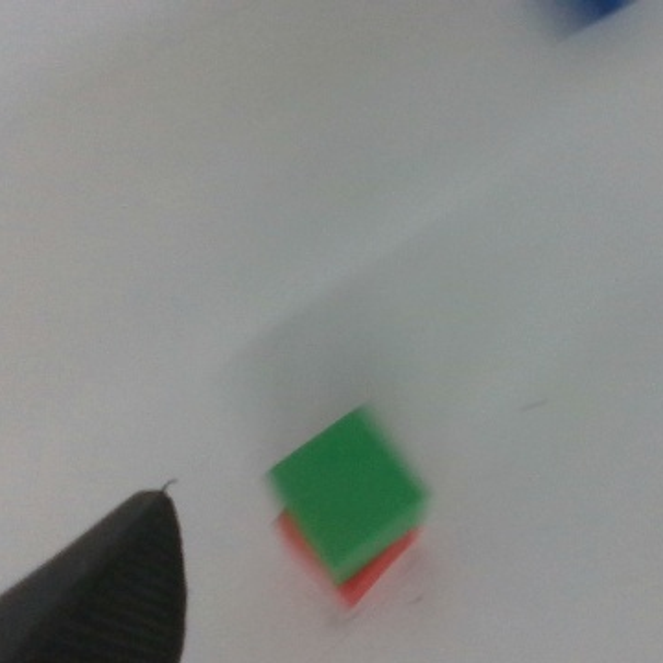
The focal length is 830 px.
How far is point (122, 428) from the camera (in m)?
0.48
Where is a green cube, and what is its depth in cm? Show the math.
Location: (348, 488)
Edge pixels: (301, 529), (400, 458)
Span in pixels = √((400 − 301)² + (529 − 458)²) = 122 px
Real span ≈ 5.2 cm
Distance from the camera = focal length × real span ÷ span in pixels = 830 × 5.2 ÷ 122 = 35.4 cm
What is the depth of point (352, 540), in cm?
35.2
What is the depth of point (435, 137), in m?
0.56
